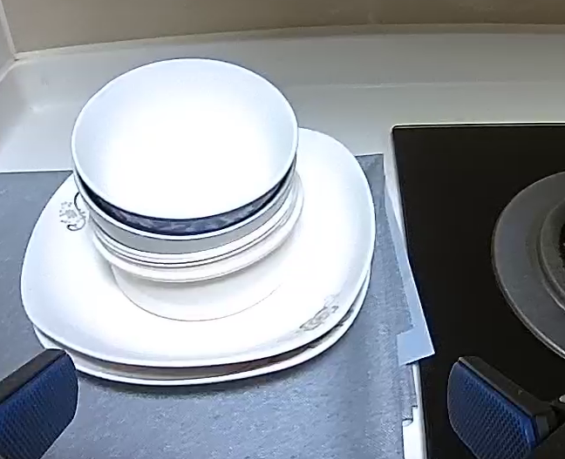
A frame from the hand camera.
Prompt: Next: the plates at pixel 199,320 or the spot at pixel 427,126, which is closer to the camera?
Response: The plates at pixel 199,320.

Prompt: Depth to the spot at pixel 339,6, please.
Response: I'd estimate 56.5 cm.

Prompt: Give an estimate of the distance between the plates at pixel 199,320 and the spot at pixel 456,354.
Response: Looks like 14.5 cm.

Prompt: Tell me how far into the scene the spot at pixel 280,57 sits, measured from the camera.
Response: Depth: 58.2 cm.

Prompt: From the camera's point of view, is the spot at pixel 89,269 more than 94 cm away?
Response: No.

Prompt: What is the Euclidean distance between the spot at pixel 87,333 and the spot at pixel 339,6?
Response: Around 37.1 cm.

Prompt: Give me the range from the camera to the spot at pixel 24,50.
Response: Around 60.7 cm.

